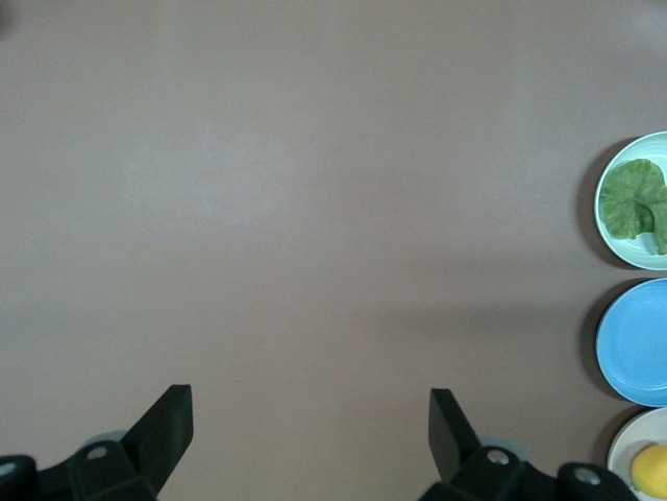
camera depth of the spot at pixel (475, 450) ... 11.1 cm
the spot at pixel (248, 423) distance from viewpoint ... 64.6 cm
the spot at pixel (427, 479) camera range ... 64.9 cm
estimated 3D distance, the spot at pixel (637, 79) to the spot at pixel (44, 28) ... 87.3 cm
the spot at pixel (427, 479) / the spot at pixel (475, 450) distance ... 63.0 cm
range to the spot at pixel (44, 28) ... 59.2 cm
